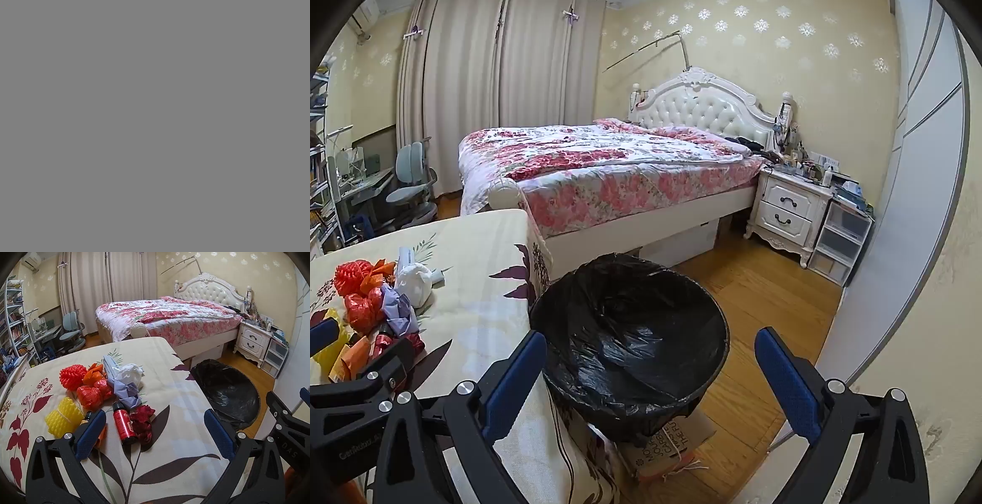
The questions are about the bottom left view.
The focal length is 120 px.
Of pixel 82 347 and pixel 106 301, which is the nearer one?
pixel 82 347

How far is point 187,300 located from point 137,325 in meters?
2.393

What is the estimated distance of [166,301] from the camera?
1943 millimetres

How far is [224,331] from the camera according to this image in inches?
46.39

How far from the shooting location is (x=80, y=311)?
6.527ft

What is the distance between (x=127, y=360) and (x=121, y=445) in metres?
0.226

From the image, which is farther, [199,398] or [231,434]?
[199,398]

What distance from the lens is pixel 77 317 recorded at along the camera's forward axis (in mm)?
1871

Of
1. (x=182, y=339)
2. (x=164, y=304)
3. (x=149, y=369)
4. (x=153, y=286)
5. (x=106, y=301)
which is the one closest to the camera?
(x=149, y=369)

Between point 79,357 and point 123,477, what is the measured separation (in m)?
0.393

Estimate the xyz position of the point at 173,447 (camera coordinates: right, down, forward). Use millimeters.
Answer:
(25, 99, 145)

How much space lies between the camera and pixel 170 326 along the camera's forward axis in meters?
0.741

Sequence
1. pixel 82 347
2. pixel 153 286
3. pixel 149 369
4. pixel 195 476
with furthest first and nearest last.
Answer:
pixel 153 286
pixel 82 347
pixel 149 369
pixel 195 476

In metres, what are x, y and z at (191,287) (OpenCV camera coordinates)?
(0.788, -2.002, 2.018)

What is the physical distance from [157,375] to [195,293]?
2.654 m

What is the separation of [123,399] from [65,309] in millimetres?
2882

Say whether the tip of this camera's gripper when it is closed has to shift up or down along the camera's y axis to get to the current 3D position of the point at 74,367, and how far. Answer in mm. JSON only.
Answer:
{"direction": "up", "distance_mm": 56}

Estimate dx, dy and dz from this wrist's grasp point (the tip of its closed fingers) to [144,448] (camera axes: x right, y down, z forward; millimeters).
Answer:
(-15, 64, 14)

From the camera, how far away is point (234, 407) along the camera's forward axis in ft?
1.080

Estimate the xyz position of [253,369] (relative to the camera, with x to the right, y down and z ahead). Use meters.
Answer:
(1.393, -0.119, 1.285)

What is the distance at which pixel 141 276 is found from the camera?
2247 millimetres

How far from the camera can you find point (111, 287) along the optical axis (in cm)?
206.1

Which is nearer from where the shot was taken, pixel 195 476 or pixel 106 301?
pixel 195 476

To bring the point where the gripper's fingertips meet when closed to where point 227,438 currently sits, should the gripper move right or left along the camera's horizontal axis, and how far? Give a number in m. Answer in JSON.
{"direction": "right", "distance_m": 0.049}

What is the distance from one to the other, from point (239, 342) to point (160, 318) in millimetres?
1439

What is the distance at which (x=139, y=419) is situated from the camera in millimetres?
150

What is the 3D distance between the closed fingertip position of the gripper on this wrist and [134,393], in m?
0.077
